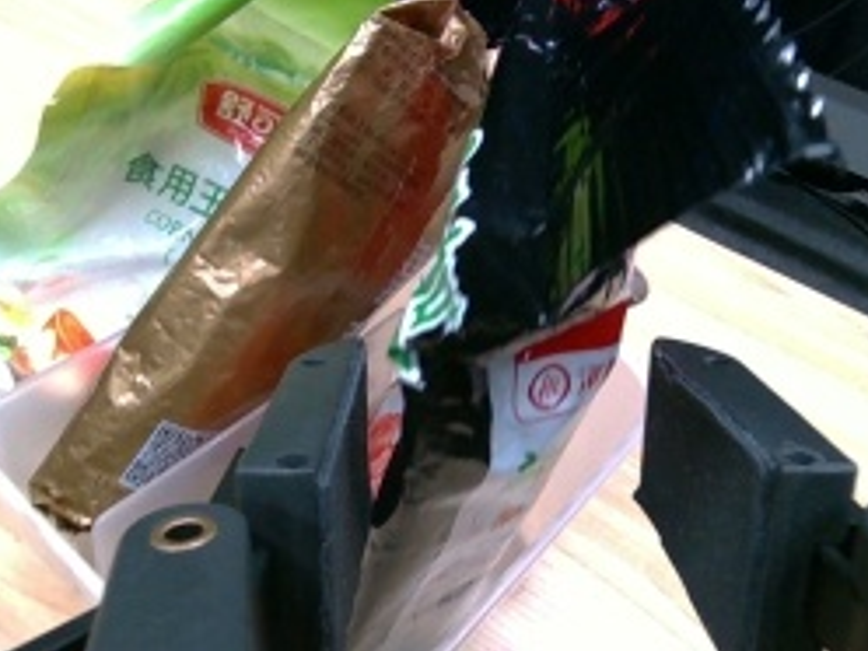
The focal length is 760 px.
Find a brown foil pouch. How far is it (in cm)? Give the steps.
Position in the image: (323, 232)
Endpoints: (132, 489), (475, 24)
Span in the image = sqrt((475 - 132)**2 + (489 - 24)**2) = 578 px
True span ~ 15.4 cm
Distance from the camera = focal length * true span / span in the image = 760 * 15.4 / 578 = 20.2 cm
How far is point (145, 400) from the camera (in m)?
0.20
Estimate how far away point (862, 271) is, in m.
1.74
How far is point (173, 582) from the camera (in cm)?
6.0
